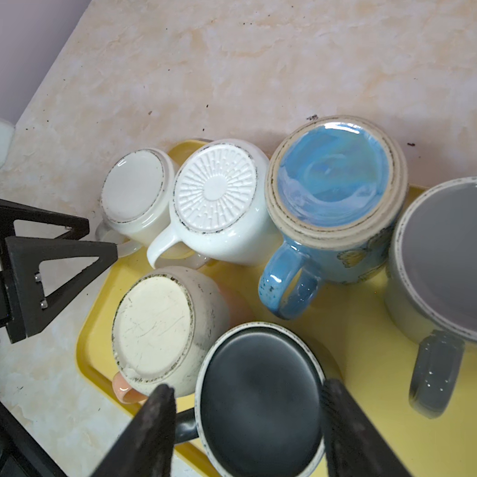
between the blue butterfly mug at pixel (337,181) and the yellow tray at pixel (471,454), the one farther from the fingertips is the yellow tray.
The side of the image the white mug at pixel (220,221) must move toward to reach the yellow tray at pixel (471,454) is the right.
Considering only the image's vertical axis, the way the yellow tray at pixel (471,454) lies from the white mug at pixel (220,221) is down.
